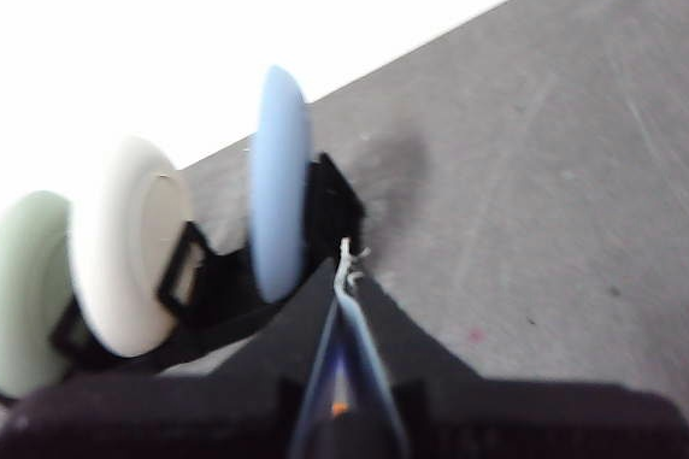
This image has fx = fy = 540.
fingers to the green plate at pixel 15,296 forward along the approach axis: 27.4 cm
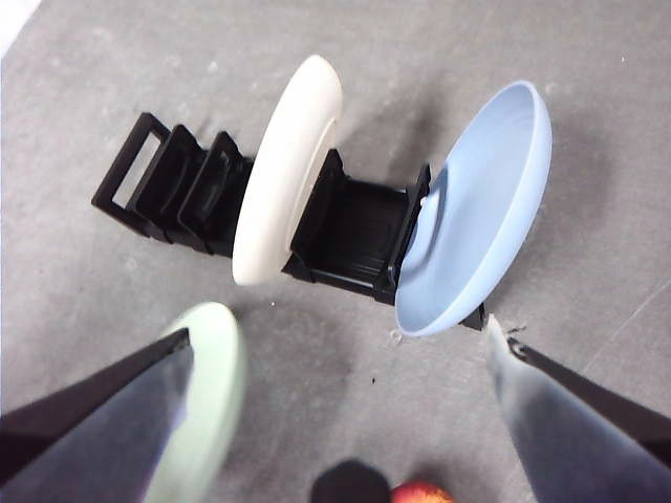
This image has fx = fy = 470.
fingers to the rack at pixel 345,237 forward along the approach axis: 32.8 cm
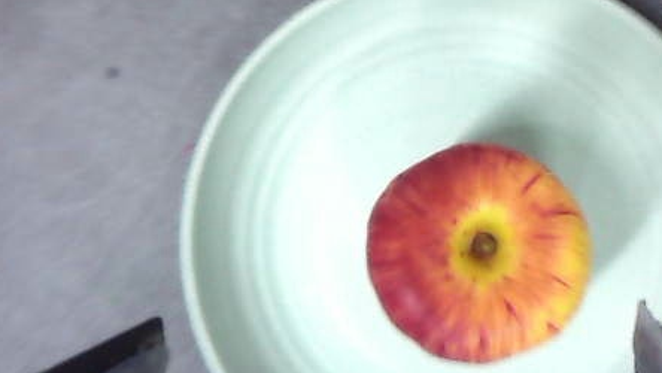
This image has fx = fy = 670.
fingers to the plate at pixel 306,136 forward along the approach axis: 13.4 cm
